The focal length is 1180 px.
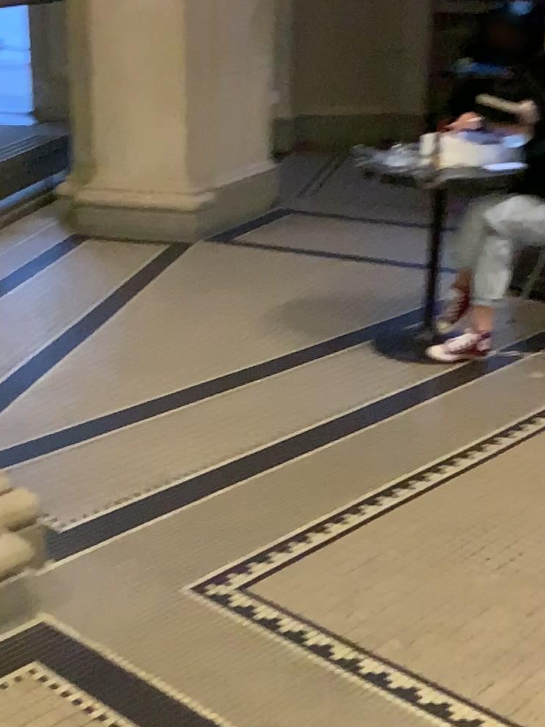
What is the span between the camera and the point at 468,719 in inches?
94.9

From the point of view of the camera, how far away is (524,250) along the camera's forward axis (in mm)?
4468

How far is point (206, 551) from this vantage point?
3.07 metres

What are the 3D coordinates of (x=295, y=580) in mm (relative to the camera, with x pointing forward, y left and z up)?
(2944, -59, -543)

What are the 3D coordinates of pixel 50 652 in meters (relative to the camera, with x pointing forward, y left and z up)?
(2.58, 0.50, -0.64)

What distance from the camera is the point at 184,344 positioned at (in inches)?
183

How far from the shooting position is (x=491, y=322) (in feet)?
15.6

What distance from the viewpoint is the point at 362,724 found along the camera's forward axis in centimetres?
238

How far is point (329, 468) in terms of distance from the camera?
3.60 meters

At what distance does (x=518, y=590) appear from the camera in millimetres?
2918

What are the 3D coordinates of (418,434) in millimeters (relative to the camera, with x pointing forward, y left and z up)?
(3857, -475, -232)

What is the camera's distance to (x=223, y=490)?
343 centimetres
